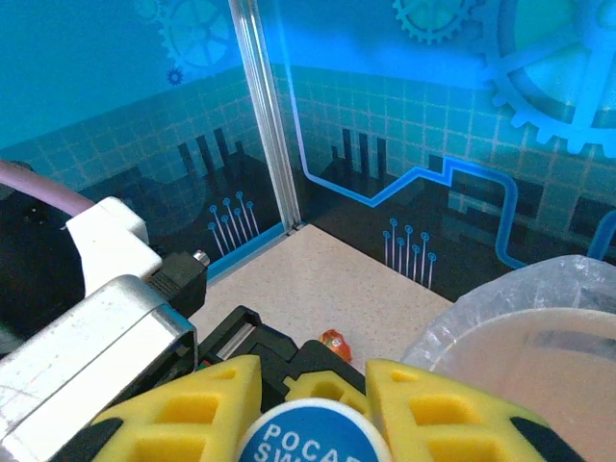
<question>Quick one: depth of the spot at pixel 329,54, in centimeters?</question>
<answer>65.9 cm.</answer>
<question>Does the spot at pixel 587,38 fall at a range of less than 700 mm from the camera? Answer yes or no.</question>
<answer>Yes.</answer>
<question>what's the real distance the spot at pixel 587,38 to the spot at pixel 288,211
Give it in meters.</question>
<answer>About 0.734 m apart.</answer>
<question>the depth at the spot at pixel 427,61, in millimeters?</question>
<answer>525 mm or so.</answer>
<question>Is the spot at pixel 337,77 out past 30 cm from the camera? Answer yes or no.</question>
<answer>Yes.</answer>
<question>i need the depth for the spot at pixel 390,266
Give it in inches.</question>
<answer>Depth: 32.2 in.</answer>
